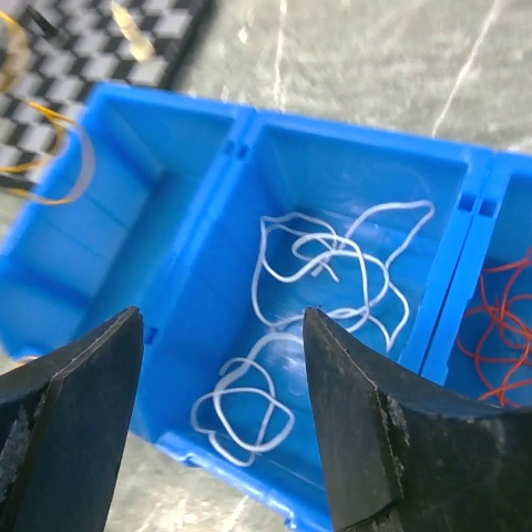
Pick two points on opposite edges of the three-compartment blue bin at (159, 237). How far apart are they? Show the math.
Physical span ≈ 23.8 cm
Opposite edges: (138, 433), (314, 120)
Span in the image = sqrt((314 - 138)^2 + (433 - 120)^2) = 359 px
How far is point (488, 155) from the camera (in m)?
0.24
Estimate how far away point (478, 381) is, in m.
0.30
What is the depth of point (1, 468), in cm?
6.1
